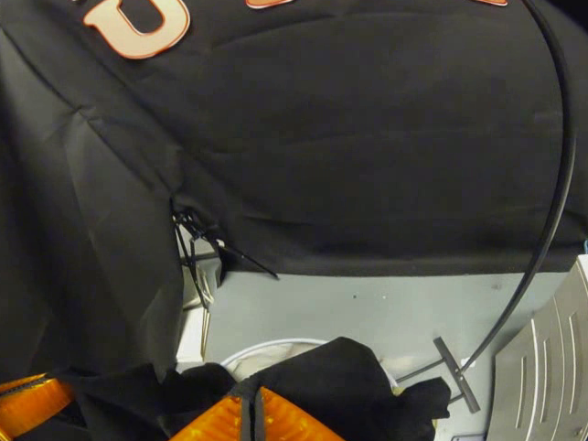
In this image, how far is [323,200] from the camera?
93.4cm

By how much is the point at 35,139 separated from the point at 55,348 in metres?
0.793

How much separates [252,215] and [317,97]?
1.736 feet

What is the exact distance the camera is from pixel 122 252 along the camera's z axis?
898mm

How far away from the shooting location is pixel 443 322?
0.940 m

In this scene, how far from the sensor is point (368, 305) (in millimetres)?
1080

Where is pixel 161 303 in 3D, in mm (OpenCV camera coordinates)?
(-523, 368, 1029)

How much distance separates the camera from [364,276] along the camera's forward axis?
1.171 meters

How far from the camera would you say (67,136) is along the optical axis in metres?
0.696

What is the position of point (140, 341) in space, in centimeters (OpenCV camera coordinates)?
(-60.7, 54.5, 95.6)

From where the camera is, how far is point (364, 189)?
0.876m

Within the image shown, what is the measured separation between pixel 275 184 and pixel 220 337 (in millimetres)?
749

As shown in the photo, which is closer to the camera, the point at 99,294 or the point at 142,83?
the point at 142,83

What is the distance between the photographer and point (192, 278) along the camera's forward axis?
1.229 metres

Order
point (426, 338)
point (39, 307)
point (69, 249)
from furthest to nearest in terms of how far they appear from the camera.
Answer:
point (426, 338)
point (69, 249)
point (39, 307)

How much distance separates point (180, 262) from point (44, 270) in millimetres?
545

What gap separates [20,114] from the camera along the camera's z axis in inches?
21.26

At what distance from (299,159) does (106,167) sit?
61.6 cm

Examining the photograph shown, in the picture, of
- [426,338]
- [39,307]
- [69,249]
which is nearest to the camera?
[39,307]

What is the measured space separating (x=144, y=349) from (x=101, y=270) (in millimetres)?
412

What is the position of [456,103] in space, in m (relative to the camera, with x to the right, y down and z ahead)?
(0.434, -0.353, 0.621)

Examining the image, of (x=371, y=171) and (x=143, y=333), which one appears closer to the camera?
(x=371, y=171)
